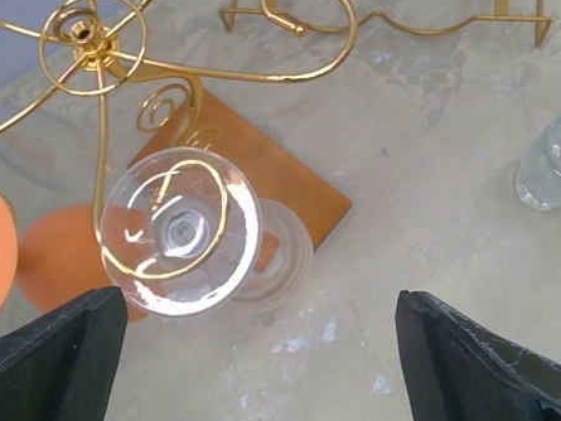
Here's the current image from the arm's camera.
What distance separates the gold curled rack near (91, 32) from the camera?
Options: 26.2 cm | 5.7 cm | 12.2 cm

26.2 cm

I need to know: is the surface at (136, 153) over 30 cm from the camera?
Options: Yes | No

Yes

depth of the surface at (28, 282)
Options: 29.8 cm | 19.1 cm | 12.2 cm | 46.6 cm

29.8 cm

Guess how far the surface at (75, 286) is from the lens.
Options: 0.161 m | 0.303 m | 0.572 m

0.303 m

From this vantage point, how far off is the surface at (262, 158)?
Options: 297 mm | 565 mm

565 mm

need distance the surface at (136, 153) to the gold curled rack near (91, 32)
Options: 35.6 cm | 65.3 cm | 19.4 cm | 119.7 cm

35.6 cm

